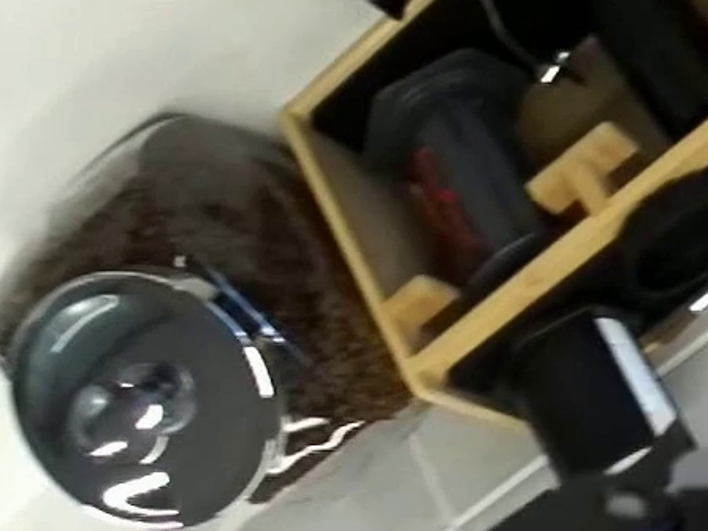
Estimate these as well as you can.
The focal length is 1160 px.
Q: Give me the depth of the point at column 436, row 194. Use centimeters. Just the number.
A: 63.1
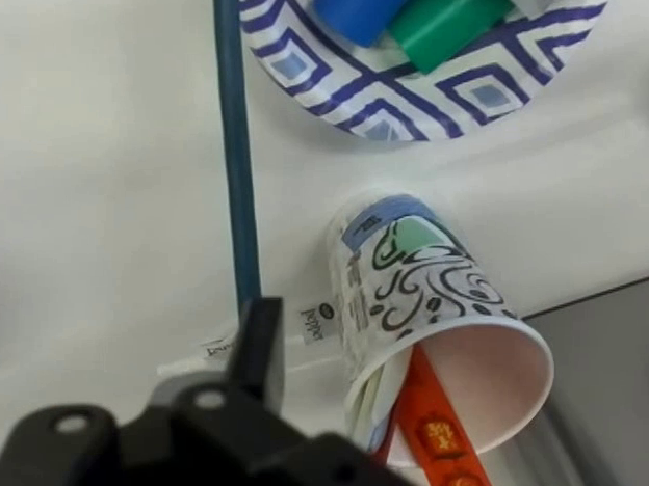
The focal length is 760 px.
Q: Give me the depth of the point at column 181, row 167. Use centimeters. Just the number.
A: 34.7
